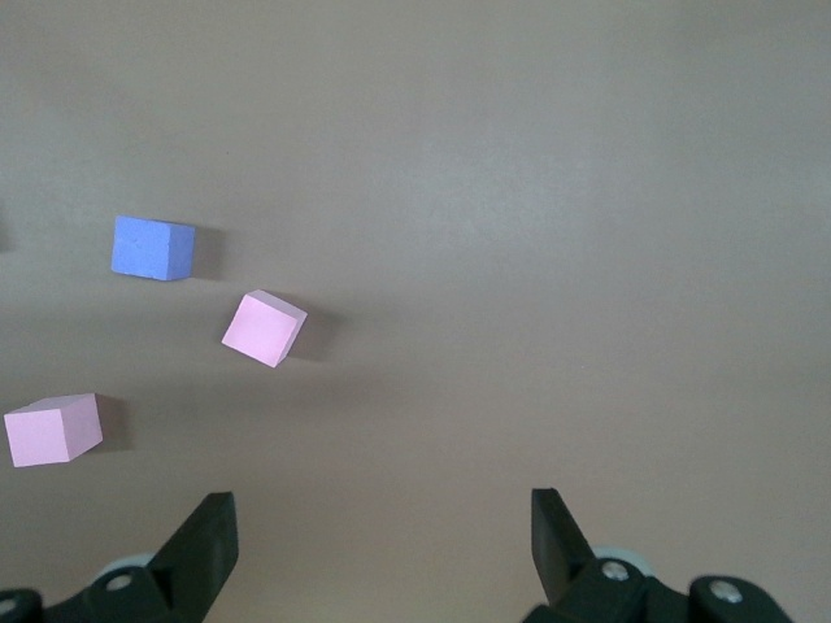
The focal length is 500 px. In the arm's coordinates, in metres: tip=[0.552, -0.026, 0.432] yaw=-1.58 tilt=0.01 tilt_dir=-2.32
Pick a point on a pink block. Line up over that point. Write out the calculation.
Pink block: at (264, 330)
Where the gripper would land: (402, 318)
Error right in the picture ≈ -0.144 m
Error up in the picture ≈ -0.001 m
Picture right, in the arm's axes = (cos(yaw), sin(yaw)) = (cos(-1.58), sin(-1.58)) = (-0.009, -1.000)
Picture up, in the arm's axes = (-sin(yaw), cos(yaw)) = (1.000, -0.009)
Move = error right × picture right + error up × picture up = -0.144 × (-0.009, -1.000) + (-0.001) × (1.000, -0.009) = (0.000, 0.144) m
Goal = tip + move = (0.552, -0.026) + (0.000, 0.144) = (0.552, 0.118) m
Distance to move = √(0.000² + 0.144²) = 0.144 m
Lined up before moving (within 0.02 m)? 0.144 ≥ 0.02, so no
